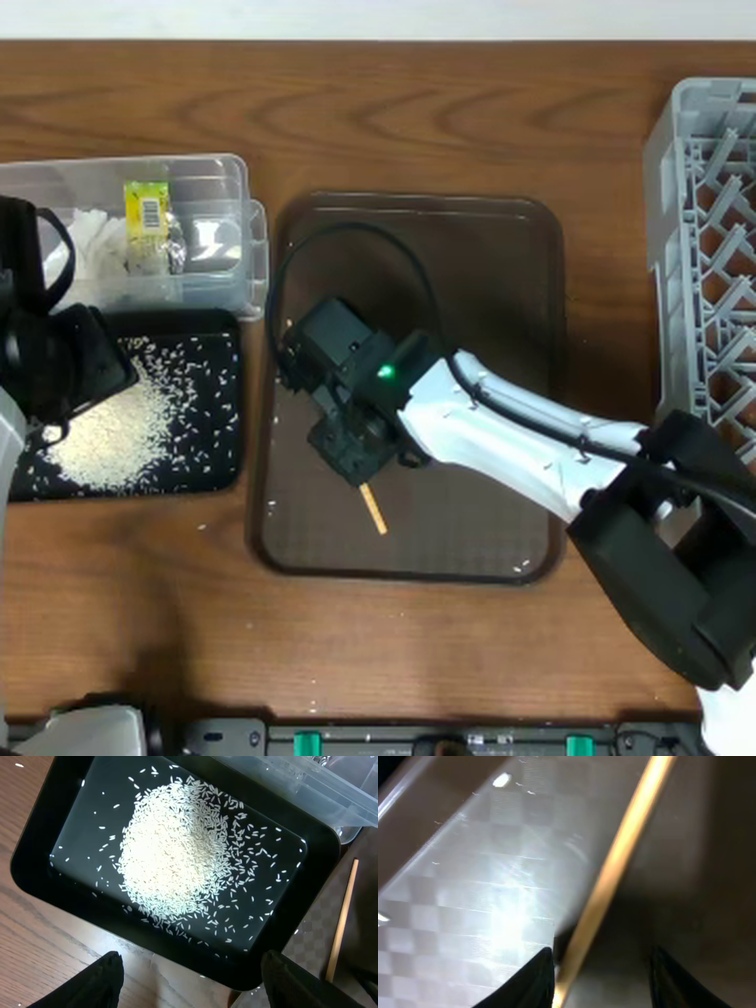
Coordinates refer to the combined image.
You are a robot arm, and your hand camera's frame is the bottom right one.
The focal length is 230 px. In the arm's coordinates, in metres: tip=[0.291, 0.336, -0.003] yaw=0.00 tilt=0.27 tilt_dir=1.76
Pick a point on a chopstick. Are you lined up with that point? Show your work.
Chopstick: at (616, 862)
Spot straight below the gripper: (597, 958)
Error right in the image ≈ 0.007 m
Error up in the image ≈ 0.042 m
Image right, in the arm's axes = (cos(yaw), sin(yaw)) = (cos(0.00), sin(0.00)) = (1.000, 0.000)
Image up, in the arm's axes = (-sin(yaw), cos(yaw)) = (0.000, 1.000)
Move = error right × image right + error up × image up = 0.007 × (1.000, 0.000) + 0.042 × (0.000, 1.000) = (0.007, 0.042) m
Goal = tip + move = (0.291, 0.336) + (0.007, 0.042) = (0.298, 0.378) m
Length of the move = √(0.007² + 0.042²) = 0.043 m
Lined up (within 0.02 m)? 0.043 ≥ 0.02, so no
